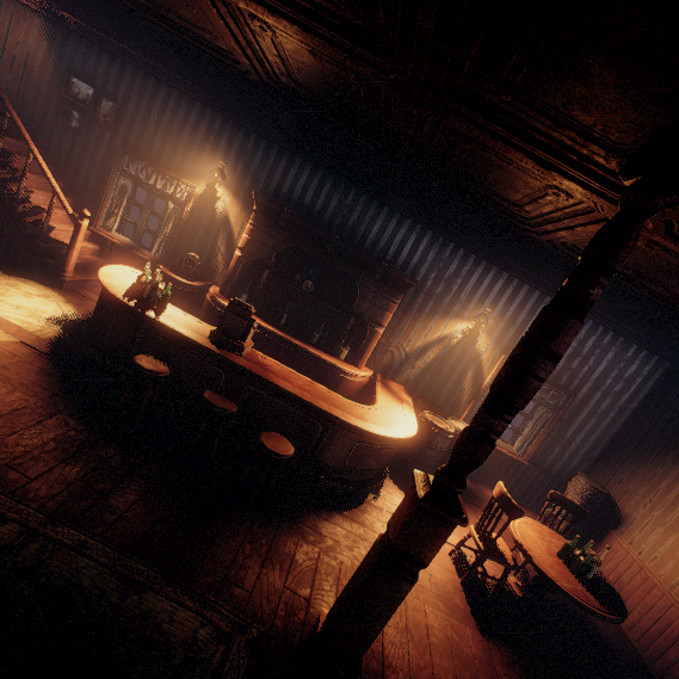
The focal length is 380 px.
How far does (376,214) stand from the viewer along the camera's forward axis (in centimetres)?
695

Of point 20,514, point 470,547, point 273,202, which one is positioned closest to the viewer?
point 20,514

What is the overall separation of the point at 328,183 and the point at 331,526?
5.60m

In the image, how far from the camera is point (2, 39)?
712 centimetres

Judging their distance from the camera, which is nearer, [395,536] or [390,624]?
[395,536]

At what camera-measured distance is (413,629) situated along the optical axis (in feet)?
11.4

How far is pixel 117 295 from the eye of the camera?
4.70 meters

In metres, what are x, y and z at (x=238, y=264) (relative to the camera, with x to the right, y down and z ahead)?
(-1.81, -1.34, 6.97)

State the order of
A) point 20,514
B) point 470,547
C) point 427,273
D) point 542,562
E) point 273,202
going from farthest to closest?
1. point 427,273
2. point 273,202
3. point 470,547
4. point 542,562
5. point 20,514

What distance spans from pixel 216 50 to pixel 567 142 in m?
3.92

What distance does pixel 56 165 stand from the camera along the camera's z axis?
292 inches

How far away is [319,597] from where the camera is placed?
3.32 m

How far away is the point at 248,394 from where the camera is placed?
4750mm

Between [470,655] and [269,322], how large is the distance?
542 centimetres

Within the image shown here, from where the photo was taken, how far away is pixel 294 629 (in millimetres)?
2936

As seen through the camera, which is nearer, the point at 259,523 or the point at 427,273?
the point at 259,523

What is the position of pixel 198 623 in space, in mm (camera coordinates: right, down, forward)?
(-982, 1994, 2610)

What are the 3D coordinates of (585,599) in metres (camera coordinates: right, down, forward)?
(2.59, 2.73, 3.84)

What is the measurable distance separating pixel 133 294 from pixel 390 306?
4.01 meters

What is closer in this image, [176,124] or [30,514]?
[30,514]

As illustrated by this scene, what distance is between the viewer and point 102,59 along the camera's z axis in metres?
7.00

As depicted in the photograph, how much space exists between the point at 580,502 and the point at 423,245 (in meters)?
5.23

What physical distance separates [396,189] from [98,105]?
560cm
